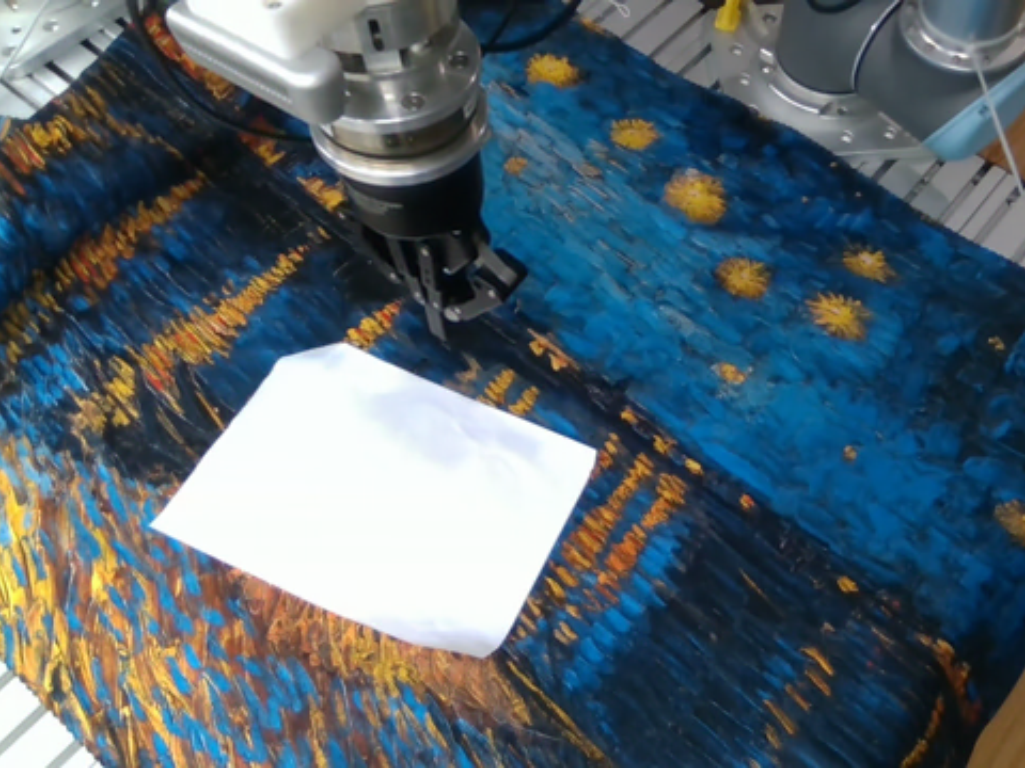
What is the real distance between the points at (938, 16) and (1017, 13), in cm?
6.0
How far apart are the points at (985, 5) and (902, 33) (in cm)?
9.5
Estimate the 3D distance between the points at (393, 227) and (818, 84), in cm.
60.3
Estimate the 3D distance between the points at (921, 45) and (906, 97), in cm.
6.0
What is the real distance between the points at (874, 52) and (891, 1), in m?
0.046
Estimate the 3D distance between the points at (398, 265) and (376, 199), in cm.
8.9
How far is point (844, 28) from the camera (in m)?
0.912
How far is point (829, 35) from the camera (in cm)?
92.6
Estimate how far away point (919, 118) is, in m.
0.893
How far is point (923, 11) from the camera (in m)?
0.821
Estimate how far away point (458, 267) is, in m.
0.564
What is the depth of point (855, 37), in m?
0.907
